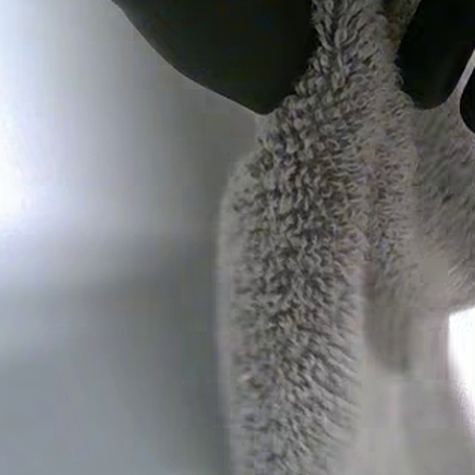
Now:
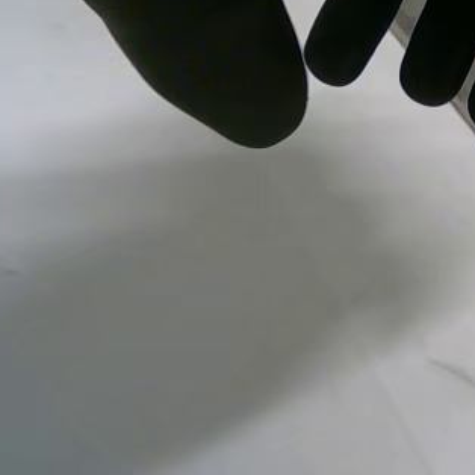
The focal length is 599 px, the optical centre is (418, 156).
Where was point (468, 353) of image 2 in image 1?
out of view
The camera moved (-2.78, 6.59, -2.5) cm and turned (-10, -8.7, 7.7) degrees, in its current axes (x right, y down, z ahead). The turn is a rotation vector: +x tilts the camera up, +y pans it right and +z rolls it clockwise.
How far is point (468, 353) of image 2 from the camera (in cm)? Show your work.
Same point in image 1: out of view, so can't triangulate
Depth by eye ≈ 20.9 cm
